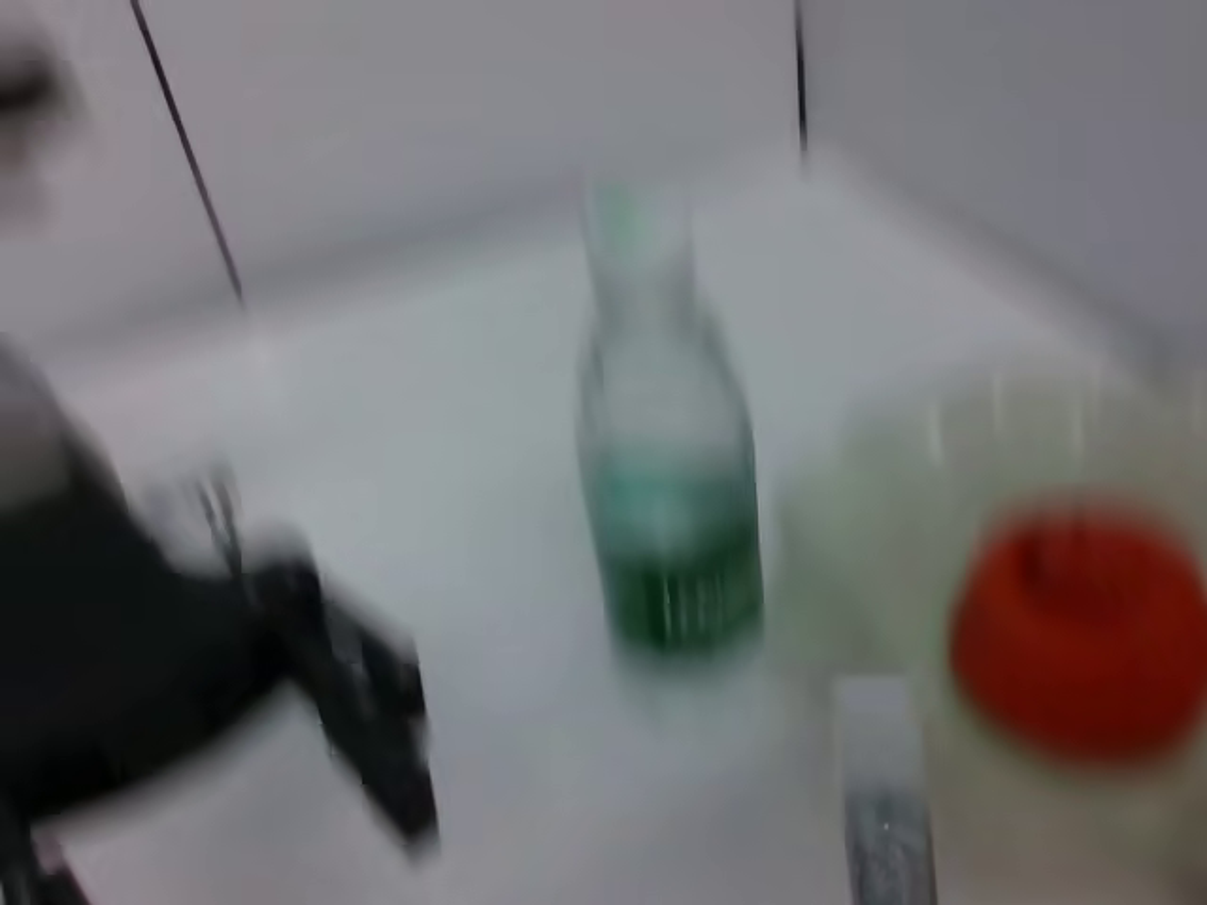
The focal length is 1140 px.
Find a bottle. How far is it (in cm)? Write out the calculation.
Pixel: (664, 423)
Edge pixels: (579, 424), (746, 414)
Size in pixels = sqrt((746 - 579)^2 + (424 - 414)^2) = 167 px
Real size ≈ 5.6 cm
Distance = focal length * real size / size in pixels = 1140 * 5.6 / 167 = 38.2 cm
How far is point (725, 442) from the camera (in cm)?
37.6
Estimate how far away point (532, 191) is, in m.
0.787
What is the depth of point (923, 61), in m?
0.676
